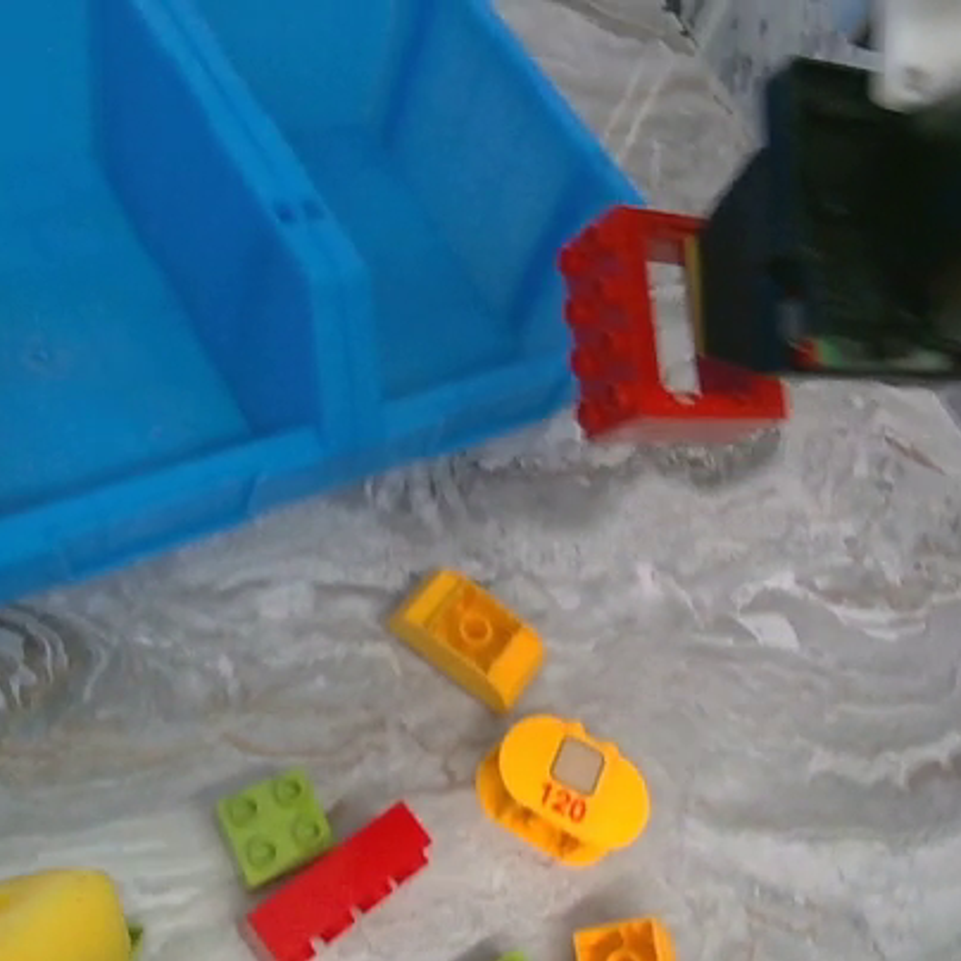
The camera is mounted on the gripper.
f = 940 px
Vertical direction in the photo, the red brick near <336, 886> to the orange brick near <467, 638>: up.
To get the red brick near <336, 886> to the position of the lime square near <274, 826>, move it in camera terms 2.4 cm left, 1.6 cm up and 1.3 cm forward.
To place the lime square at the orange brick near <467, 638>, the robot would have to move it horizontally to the right in the image.
